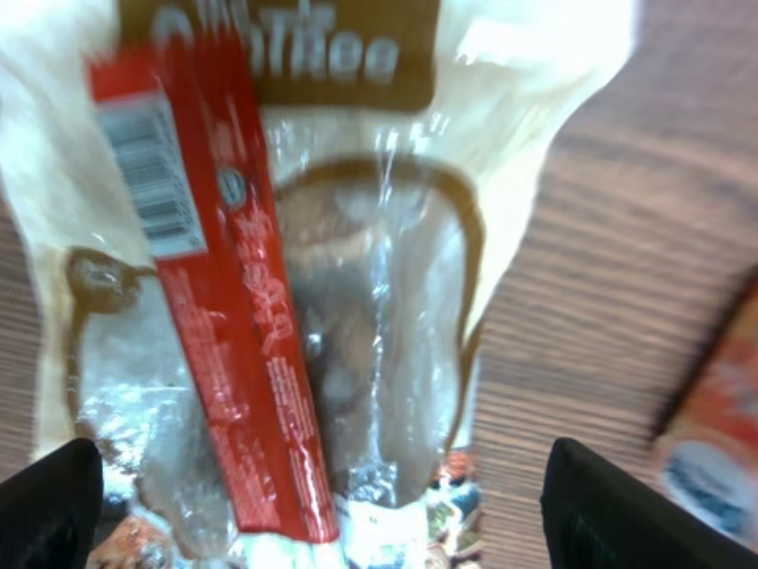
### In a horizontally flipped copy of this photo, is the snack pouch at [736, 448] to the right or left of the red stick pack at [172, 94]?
Left.

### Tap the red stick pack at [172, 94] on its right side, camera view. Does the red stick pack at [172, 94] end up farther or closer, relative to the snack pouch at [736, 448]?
Farther.

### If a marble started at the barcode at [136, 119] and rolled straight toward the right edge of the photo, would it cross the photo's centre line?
Yes.

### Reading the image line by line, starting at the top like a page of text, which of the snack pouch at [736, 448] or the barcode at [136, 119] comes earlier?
The barcode.

